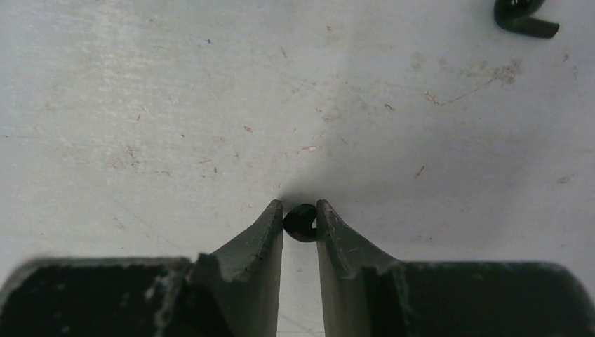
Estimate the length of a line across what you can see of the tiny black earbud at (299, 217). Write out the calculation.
True size: about 1.9 cm
Edge pixels: (299, 204), (299, 241)
Size in pixels = 241 - 204 = 37 px
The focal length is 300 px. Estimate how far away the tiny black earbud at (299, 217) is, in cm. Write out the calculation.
Distance from the camera = focal length * true size / size in pixels = 300 * 1.9 / 37 = 15.4 cm
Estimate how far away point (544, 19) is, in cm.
11.9
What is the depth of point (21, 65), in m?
0.12
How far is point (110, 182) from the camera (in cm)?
14.2
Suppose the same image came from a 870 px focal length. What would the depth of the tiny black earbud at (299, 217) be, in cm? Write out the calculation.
Distance from the camera = focal length * true size / size in pixels = 870 * 1.9 / 37 = 44.7 cm
